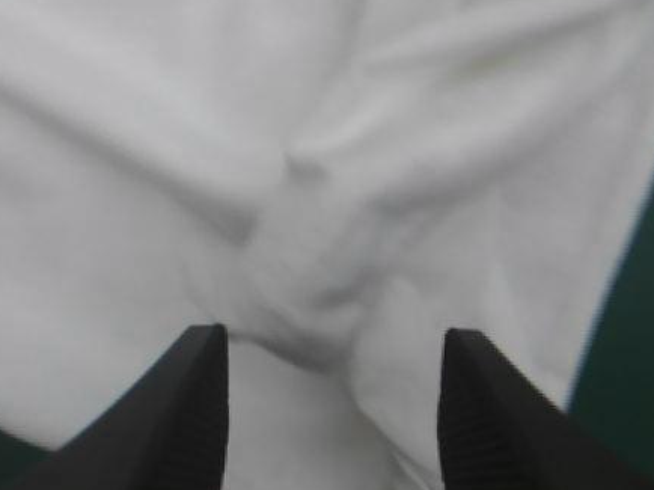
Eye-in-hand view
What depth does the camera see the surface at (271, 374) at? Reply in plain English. 0.202m from the camera.
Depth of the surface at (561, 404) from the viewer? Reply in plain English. It's roughly 0.188m from the lens.
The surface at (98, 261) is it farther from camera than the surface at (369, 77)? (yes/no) yes
